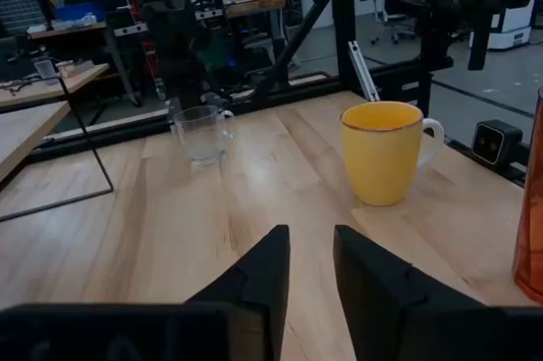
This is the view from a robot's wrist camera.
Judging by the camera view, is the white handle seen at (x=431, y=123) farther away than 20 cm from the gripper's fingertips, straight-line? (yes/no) yes
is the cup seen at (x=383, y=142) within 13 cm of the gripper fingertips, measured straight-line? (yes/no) no
